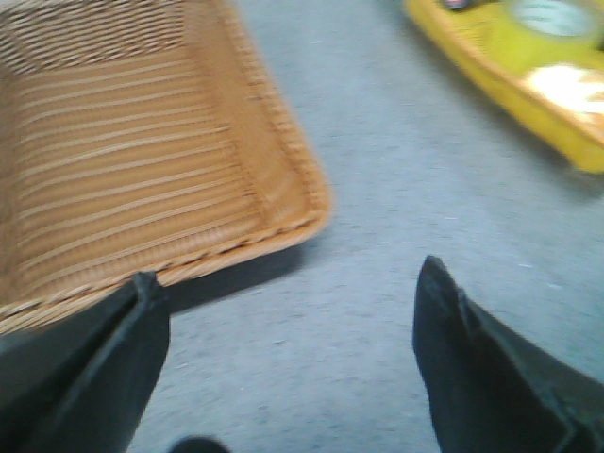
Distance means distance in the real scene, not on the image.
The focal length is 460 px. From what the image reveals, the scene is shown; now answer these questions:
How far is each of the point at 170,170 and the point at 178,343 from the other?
0.145 m

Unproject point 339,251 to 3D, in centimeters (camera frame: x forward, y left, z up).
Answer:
(36.0, -2.8, -3.6)

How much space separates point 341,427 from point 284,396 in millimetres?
38

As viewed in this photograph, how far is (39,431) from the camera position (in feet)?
0.211

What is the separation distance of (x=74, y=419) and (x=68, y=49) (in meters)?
0.475

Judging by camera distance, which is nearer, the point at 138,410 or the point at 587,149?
the point at 138,410

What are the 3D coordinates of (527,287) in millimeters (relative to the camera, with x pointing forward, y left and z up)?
(350, -168, -61)

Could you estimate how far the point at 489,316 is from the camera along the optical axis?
0.285ft

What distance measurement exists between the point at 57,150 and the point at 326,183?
0.779ft

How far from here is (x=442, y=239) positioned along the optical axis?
0.374 meters

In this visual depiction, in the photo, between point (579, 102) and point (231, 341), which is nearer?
point (231, 341)

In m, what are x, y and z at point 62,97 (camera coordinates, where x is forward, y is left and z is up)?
(0.435, 0.224, 0.101)

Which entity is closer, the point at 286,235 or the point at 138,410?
the point at 138,410

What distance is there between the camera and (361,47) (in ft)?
1.795

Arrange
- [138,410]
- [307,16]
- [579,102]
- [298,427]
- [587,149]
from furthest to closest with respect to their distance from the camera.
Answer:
[307,16], [579,102], [587,149], [298,427], [138,410]

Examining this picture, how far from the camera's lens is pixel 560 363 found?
7.4cm

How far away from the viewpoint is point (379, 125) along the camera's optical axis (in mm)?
459

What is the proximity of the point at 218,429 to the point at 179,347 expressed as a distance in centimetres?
5.8

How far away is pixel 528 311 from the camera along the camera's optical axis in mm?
337

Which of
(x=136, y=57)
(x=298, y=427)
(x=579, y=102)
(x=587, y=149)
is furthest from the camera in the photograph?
(x=136, y=57)

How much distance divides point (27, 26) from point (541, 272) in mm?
502

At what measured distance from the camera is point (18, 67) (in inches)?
17.63

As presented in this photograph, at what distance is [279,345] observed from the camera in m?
0.309
